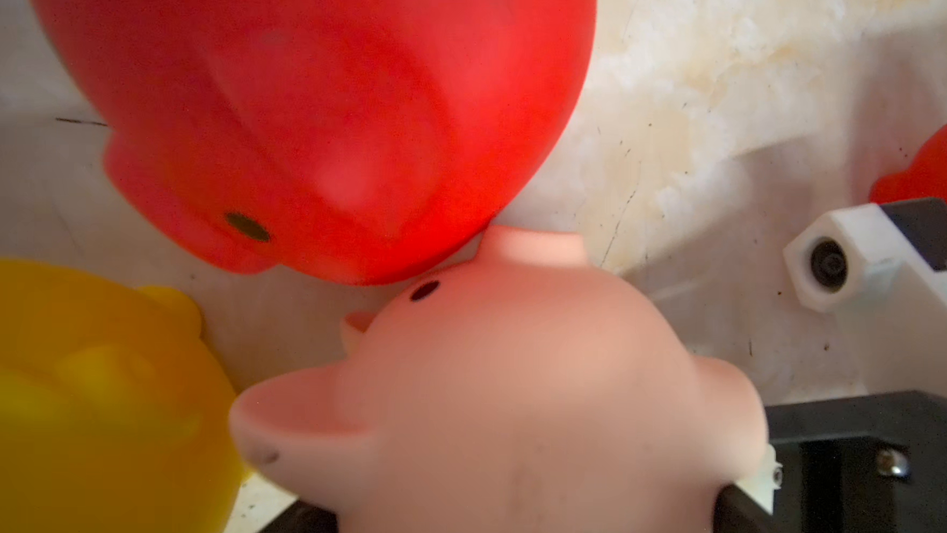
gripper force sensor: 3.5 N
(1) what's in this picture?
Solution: a pink pig-shaped toy sits up close between the dark gripper tips, with red and yellow rubbery-looking toys beside it on a pale, marked surface and some white and black hardware at the right.
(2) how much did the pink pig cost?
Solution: there's no way to tell its price from the photo.
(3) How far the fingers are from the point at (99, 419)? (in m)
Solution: Distance is 0.087m.
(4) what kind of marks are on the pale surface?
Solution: small dark scratches and specks
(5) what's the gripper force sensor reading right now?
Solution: it's reading 3.5 N.
